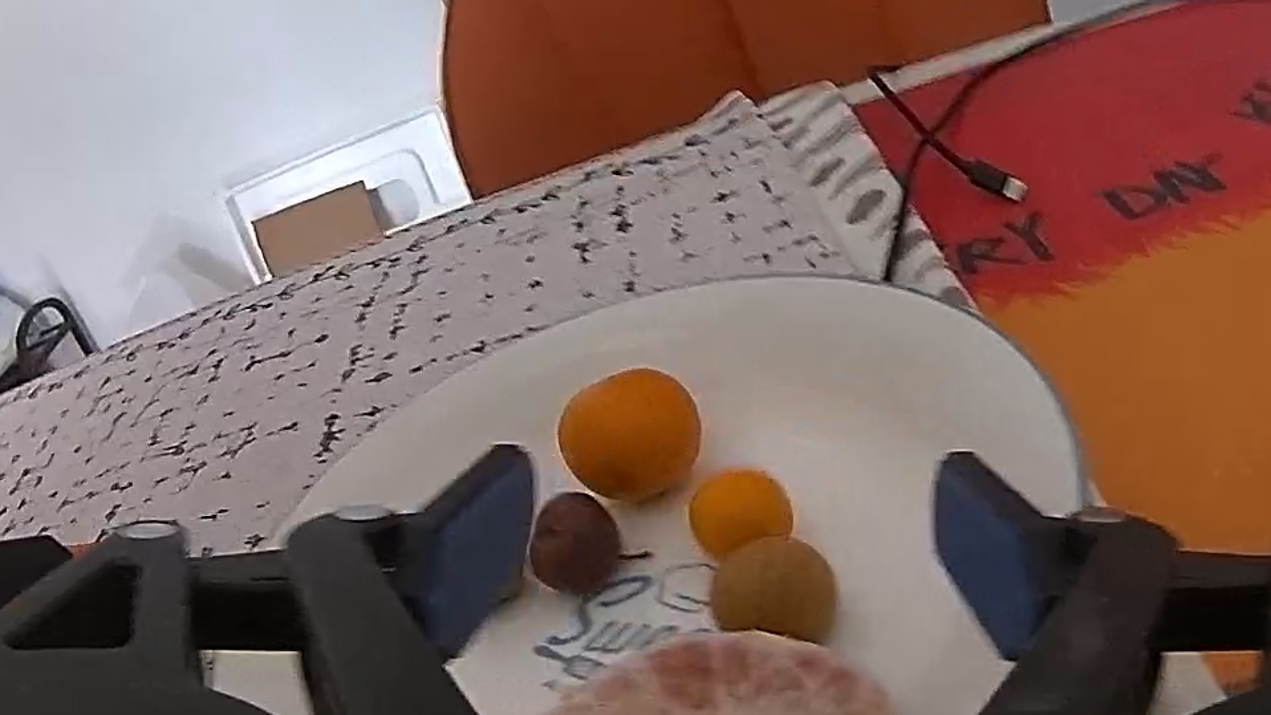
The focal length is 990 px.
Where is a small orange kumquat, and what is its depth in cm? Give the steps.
Pixel: (738, 510)
Endpoints: (691, 526), (786, 493)
Size in the image = √((786 − 691)² + (526 − 493)²) = 101 px
Actual size ≈ 2.4 cm
Depth = focal length × actual size ÷ size in the image = 990 × 2.4 ÷ 101 = 23.5 cm
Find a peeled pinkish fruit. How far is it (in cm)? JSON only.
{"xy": [722, 691], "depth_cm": 17.7}
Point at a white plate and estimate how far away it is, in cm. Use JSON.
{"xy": [874, 337], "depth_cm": 25.5}
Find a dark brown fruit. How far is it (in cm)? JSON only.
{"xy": [576, 539], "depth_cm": 23.3}
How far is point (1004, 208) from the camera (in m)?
0.371
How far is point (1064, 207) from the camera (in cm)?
35.8
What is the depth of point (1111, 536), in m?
0.090
